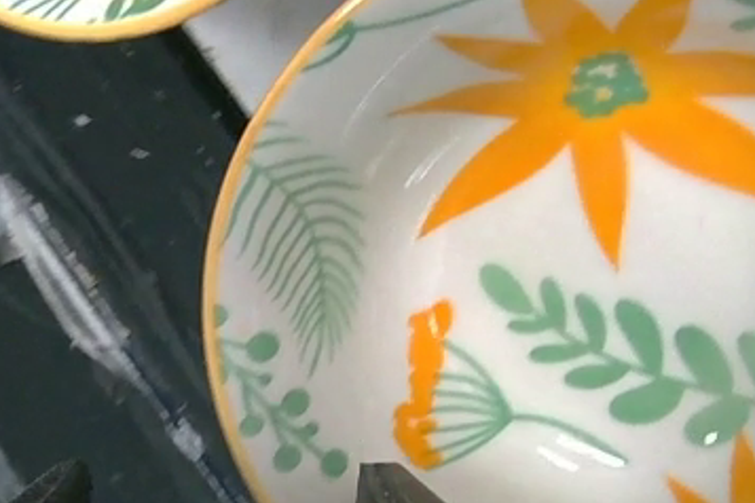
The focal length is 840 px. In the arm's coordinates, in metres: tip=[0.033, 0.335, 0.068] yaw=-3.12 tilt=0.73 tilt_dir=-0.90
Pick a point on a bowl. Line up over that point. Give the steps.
Bowl: at (569, 246)
Spot straight below the gripper: (225, 477)
Gap right in the picture ≈ 0.049 m
Gap up in the picture ≈ 0.038 m
Picture right, in the arm's axes = (cos(yaw), sin(yaw)) = (cos(-3.12), sin(-3.12)) = (-1.000, -0.022)
Picture up, in the arm's axes = (-sin(yaw), cos(yaw)) = (0.022, -1.000)
Move = gap right * picture right + gap up * picture up = 0.049 * (-1.000, -0.022) + 0.038 * (0.022, -1.000) = (-0.048, -0.039) m
Target = tip + move = (0.033, 0.335) + (-0.048, -0.039) = (-0.015, 0.296) m
Length of the move = sqrt((-0.048)^2 + (-0.039)^2) = 0.062 m
Lined up before moving (within 0.02 m)? 0.062 >= 0.02, so no
